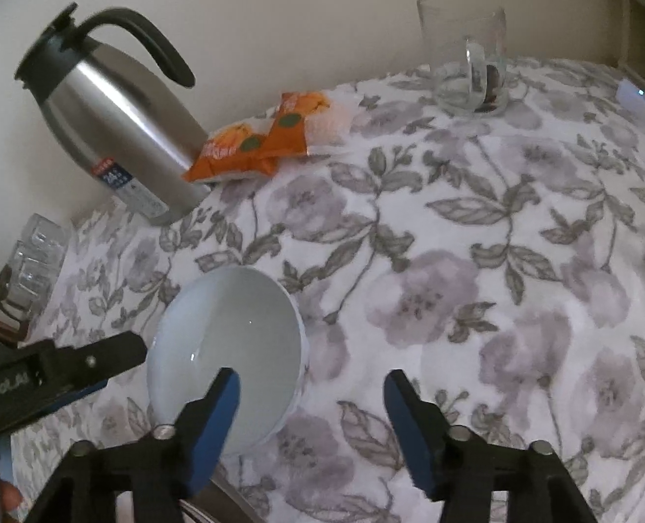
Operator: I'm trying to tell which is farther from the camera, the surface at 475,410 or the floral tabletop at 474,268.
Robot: the floral tabletop at 474,268
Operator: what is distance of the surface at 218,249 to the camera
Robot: 26.9 cm
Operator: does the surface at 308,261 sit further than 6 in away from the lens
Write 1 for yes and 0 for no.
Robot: 1
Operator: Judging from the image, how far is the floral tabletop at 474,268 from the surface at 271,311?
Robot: 13.5 cm
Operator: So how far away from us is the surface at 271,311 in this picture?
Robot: 17.7 cm
